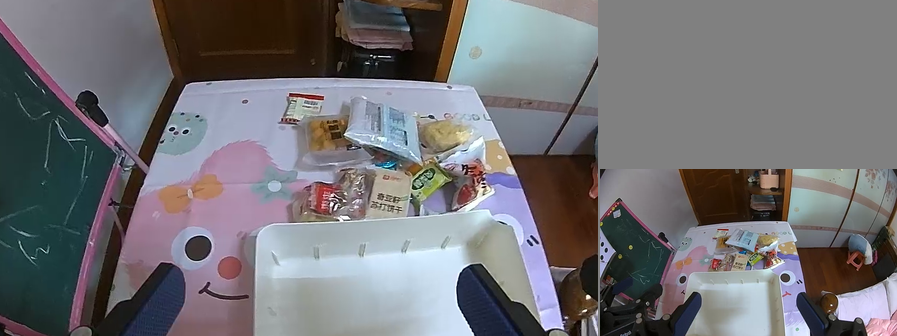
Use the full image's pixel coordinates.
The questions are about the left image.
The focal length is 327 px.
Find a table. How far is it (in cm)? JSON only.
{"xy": [193, 197], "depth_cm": 48.3}
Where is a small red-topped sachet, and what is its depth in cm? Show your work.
Position in the image: (300, 108)
Edge pixels: (286, 108), (321, 110)
Apparent size = sqrt((321 - 286)^2 + (110 - 108)^2) = 35 px
Actual size ≈ 6.8 cm
Distance from the camera = focal length * actual size / apparent size = 327 * 6.8 / 35 = 63.5 cm
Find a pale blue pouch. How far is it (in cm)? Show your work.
Position in the image: (385, 128)
Edge pixels: (348, 117), (419, 140)
Apparent size = sqrt((419 - 348)^2 + (140 - 117)^2) = 75 px
Actual size ≈ 12.1 cm
Distance from the camera = focal length * actual size / apparent size = 327 * 12.1 / 75 = 52.8 cm
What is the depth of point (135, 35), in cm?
122.3
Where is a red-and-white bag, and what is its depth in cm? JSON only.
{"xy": [470, 182], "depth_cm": 43.2}
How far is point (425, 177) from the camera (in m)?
0.468
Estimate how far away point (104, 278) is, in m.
1.013
